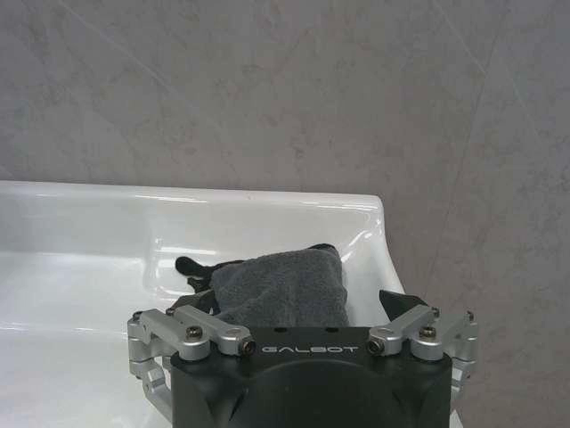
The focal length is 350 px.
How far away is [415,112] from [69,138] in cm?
31.8

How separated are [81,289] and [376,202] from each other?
11.02 inches

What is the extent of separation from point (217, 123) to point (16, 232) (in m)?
0.23

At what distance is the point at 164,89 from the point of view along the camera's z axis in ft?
0.99

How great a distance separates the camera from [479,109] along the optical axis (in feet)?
1.01

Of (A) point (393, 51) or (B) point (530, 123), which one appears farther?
(B) point (530, 123)

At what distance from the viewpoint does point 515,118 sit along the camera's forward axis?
0.31 meters

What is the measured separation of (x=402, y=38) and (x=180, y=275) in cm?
27.5

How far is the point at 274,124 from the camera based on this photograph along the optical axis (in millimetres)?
315

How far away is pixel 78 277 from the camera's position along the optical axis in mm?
322

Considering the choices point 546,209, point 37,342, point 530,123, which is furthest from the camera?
point 546,209

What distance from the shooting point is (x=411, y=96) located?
0.30 meters

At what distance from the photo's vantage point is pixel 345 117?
0.31 meters

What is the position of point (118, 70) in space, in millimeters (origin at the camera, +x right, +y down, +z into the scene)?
(-139, -124, 295)

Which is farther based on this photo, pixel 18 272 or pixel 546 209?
pixel 546 209

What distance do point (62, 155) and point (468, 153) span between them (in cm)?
38.5

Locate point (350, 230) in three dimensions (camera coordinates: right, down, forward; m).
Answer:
(0.063, 0.013, 0.313)

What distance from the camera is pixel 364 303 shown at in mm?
262

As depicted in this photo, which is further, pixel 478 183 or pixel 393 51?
pixel 478 183

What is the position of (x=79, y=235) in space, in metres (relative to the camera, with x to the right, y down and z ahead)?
(-0.195, 0.019, 0.336)

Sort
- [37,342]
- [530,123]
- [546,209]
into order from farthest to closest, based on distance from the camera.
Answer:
1. [546,209]
2. [530,123]
3. [37,342]

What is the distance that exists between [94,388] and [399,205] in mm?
306

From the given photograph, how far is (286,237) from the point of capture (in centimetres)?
31.8
